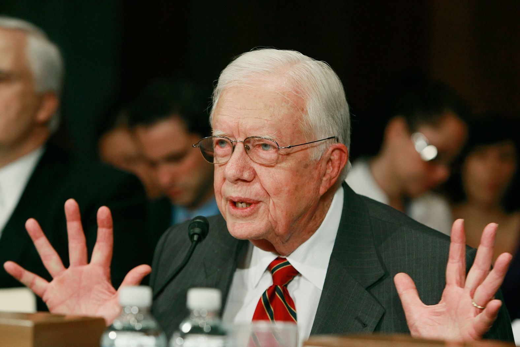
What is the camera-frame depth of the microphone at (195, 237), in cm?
322.3
